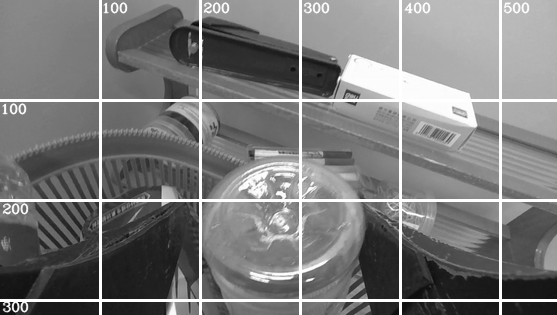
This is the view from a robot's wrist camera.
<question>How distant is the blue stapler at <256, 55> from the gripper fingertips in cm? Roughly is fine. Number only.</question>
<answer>16</answer>
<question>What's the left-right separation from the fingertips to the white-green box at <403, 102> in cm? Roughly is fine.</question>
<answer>10 to the right</answer>
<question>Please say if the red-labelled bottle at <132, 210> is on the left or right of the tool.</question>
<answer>left</answer>
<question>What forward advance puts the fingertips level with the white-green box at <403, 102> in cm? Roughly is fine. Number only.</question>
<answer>10</answer>
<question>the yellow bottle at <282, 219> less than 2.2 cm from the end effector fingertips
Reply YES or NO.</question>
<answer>NO</answer>
